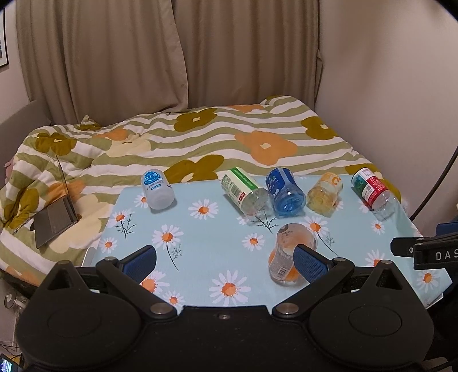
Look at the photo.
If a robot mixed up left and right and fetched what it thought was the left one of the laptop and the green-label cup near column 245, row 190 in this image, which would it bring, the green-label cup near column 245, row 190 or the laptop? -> the green-label cup
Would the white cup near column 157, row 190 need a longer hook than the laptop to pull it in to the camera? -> no
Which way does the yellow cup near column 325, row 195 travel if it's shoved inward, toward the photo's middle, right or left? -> left
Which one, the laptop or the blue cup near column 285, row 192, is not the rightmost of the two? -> the laptop
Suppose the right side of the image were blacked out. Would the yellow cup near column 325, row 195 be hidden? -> yes
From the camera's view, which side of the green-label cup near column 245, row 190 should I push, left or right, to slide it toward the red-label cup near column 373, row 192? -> left
